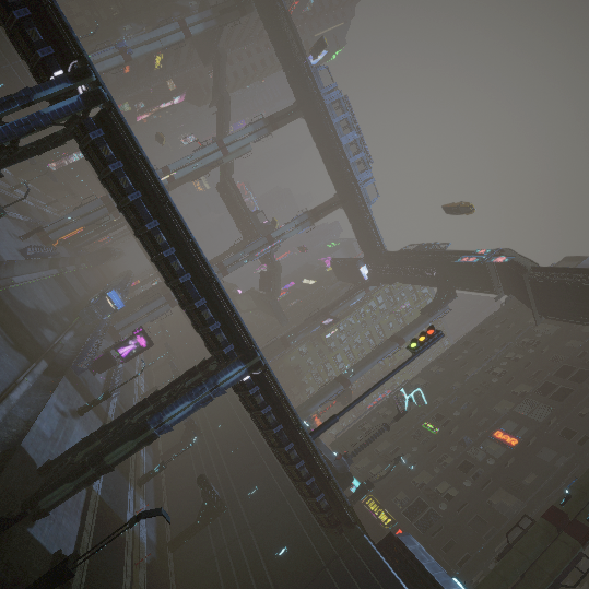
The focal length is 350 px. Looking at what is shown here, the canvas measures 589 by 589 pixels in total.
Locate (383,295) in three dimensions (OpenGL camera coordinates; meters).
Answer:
(19.63, -0.38, -79.90)

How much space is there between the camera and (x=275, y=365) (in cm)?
7106

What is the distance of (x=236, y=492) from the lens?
92.5 feet

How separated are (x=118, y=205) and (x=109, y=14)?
5962 cm

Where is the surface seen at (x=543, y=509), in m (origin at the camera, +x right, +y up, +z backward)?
(20.17, -17.58, -29.36)

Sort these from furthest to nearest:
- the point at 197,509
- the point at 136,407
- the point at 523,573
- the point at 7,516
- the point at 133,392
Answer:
the point at 133,392
the point at 197,509
the point at 523,573
the point at 136,407
the point at 7,516

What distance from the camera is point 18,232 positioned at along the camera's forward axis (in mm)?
36636

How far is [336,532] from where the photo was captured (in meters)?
21.2

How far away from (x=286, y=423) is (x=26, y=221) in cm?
4295

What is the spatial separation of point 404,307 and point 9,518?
77.2 m

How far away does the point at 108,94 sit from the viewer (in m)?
13.1

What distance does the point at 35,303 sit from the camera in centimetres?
3244

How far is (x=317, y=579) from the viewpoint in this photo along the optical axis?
63.6ft

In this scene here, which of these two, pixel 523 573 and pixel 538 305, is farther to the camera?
pixel 538 305

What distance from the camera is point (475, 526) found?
29253 mm

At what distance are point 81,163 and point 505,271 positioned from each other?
71.2 meters

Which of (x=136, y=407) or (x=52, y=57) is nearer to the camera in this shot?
(x=52, y=57)

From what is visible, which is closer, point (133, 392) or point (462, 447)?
point (462, 447)

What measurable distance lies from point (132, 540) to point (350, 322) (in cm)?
5941

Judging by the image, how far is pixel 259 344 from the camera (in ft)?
258

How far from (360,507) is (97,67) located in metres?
60.2

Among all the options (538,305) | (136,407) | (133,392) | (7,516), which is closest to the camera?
(7,516)

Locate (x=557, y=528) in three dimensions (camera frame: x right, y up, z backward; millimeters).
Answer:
(15159, -13569, -20893)
